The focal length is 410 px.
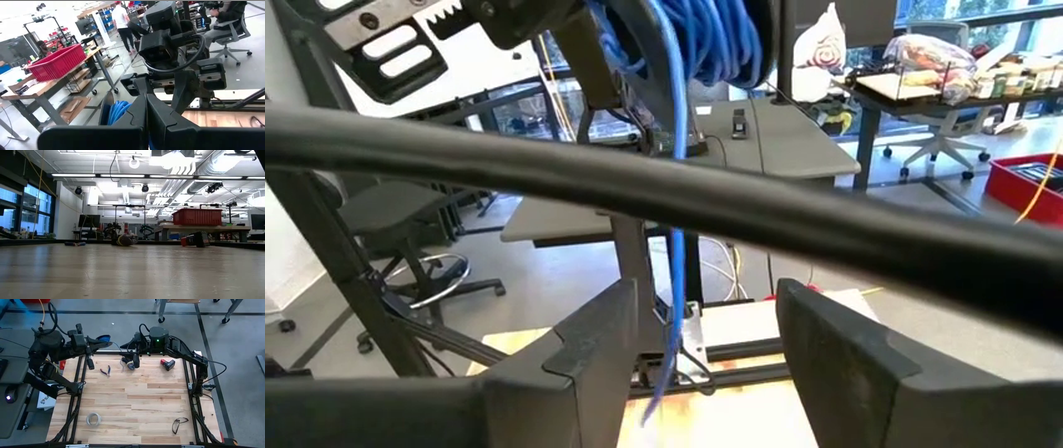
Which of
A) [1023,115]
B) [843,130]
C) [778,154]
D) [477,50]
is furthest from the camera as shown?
[1023,115]

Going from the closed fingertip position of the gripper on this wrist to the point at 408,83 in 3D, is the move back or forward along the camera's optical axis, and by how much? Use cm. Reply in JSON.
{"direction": "forward", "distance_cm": 6.2}

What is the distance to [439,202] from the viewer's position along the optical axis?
1857 millimetres

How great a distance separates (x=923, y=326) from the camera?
5.583 ft

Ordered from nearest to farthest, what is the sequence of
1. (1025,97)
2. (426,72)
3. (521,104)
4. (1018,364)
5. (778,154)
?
(426,72), (778,154), (1018,364), (1025,97), (521,104)

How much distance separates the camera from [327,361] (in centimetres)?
186.1

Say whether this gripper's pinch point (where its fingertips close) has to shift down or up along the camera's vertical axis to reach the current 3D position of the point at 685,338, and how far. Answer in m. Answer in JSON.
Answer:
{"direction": "down", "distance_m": 0.183}

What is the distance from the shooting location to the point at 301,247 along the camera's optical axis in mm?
2381

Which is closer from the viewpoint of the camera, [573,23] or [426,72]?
[426,72]

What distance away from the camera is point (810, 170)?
0.824 m

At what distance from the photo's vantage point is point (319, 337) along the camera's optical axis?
6.598 ft

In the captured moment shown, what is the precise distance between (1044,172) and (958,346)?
1.479 m

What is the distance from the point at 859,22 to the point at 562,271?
2.699m

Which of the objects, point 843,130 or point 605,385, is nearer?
point 605,385

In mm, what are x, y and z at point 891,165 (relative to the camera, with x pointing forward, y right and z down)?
(3046, 1671, -461)

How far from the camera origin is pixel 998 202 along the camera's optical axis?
2455 mm

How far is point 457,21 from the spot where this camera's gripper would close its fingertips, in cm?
15.1

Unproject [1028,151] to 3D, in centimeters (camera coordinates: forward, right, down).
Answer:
(286.3, 256.1, -52.5)

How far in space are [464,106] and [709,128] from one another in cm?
215.1

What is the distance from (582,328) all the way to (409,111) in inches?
109.10

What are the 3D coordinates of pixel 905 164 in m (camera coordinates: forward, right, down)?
(2.919, 1.712, -0.451)

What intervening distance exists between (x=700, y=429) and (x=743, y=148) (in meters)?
0.610

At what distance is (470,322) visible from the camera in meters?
1.982

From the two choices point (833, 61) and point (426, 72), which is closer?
point (426, 72)

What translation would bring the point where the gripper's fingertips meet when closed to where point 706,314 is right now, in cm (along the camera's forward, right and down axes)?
(68.8, 6.0, 15.7)

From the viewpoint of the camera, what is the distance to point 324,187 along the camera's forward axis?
46.9 centimetres

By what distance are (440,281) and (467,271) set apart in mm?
141
